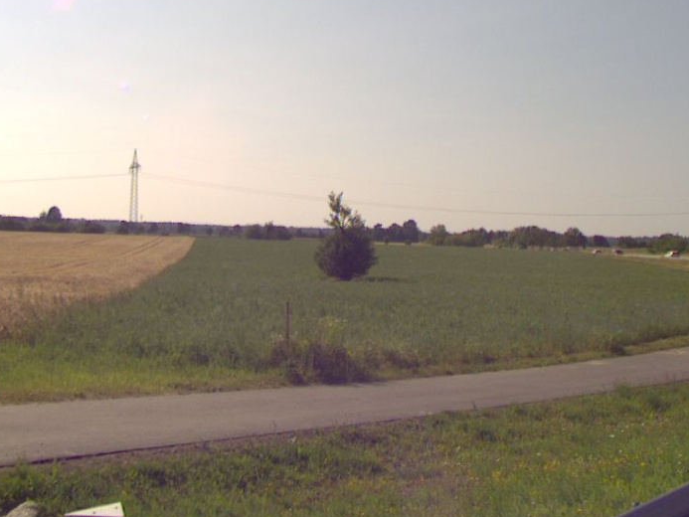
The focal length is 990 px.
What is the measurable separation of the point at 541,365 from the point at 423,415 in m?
10.3

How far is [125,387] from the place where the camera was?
13601mm

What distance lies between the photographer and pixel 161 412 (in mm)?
11493

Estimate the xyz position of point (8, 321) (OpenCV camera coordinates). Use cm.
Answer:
(-689, 126, 1965)

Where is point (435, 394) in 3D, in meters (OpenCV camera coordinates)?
(1.37, 1.98, 15.34)

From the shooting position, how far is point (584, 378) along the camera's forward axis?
19.5 metres

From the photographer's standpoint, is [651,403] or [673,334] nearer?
[651,403]

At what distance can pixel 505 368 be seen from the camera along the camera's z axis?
2093 cm

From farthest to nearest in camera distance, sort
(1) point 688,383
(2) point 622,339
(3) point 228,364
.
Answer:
1. (2) point 622,339
2. (1) point 688,383
3. (3) point 228,364

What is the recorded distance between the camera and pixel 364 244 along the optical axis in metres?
76.7

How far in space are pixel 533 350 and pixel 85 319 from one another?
10.5 metres

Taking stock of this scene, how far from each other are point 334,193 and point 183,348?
199 ft

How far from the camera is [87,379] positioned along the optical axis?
45.4ft

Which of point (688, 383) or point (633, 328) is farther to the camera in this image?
point (633, 328)

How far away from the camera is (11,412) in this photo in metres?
10.8

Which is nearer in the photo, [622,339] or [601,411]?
[601,411]

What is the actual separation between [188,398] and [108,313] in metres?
10.8

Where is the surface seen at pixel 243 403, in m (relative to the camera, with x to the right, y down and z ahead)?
(-1.32, 1.81, 12.80)

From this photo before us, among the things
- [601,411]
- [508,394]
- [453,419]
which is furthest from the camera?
[508,394]

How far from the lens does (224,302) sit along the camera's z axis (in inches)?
1371

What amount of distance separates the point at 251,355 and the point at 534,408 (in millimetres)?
5653

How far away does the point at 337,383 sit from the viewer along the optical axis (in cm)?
1626

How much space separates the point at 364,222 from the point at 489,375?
58.7m
